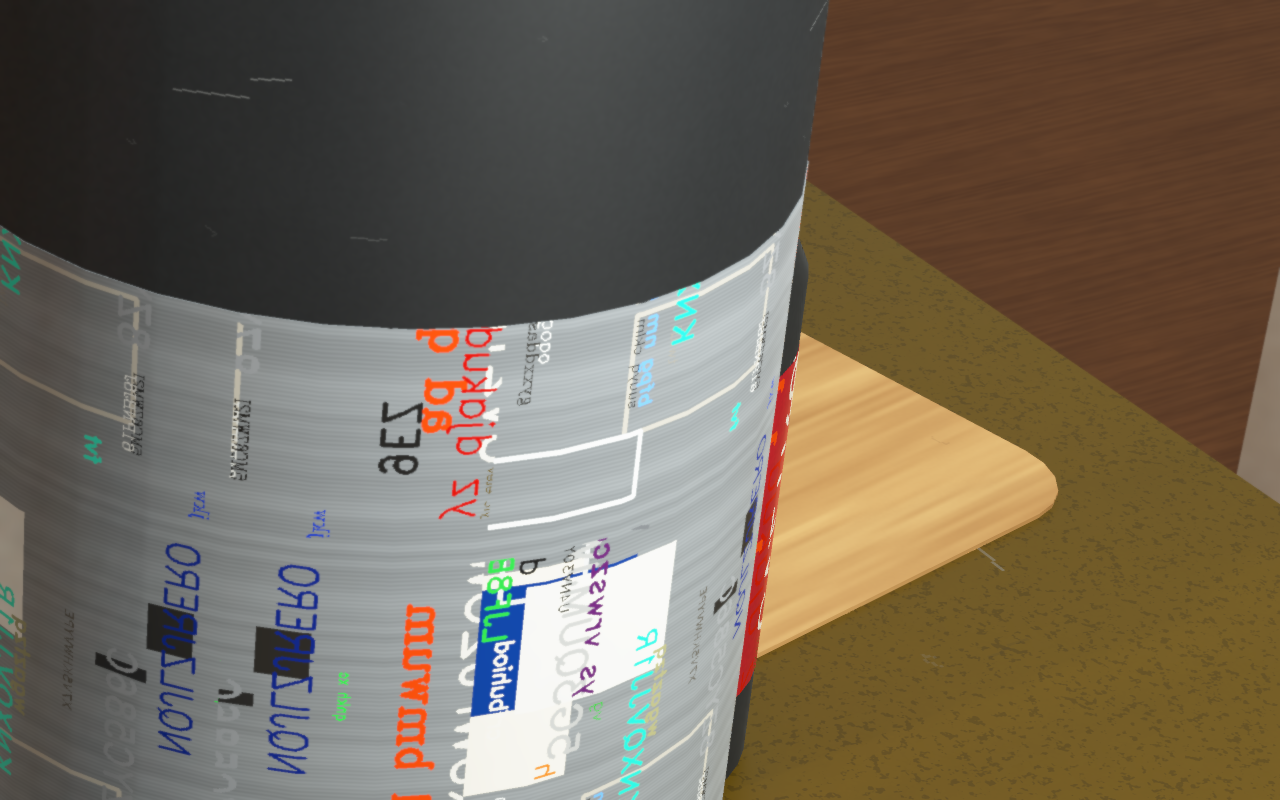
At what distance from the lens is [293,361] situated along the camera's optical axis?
32.1cm

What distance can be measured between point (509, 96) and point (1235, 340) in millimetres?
1889

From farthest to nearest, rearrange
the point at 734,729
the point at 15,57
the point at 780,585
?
the point at 780,585 → the point at 734,729 → the point at 15,57

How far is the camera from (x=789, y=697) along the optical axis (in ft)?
1.824

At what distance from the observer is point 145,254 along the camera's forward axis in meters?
0.320

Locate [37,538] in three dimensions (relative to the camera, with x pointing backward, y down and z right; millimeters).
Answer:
(-341, 13, -57)

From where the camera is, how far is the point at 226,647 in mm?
337

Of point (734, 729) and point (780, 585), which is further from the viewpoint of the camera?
point (780, 585)

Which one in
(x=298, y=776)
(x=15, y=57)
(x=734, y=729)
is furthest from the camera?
(x=734, y=729)

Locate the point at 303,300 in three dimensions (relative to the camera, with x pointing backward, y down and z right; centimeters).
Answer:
(-31.8, -0.9, -3.0)

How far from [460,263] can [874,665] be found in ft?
0.851

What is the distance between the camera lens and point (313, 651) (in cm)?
33.6

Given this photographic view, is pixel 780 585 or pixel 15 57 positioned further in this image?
pixel 780 585

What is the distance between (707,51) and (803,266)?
0.182 meters

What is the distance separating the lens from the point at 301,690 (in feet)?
1.109

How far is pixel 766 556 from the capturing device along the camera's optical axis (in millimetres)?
519

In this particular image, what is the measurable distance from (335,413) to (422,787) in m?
0.042

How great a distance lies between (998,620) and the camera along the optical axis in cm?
58.2

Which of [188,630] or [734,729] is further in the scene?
[734,729]

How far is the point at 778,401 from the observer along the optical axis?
502 mm

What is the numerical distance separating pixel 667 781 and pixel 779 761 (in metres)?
0.176

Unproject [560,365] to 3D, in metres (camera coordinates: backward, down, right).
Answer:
(-0.327, -0.003, -0.007)

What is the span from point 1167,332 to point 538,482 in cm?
186.1
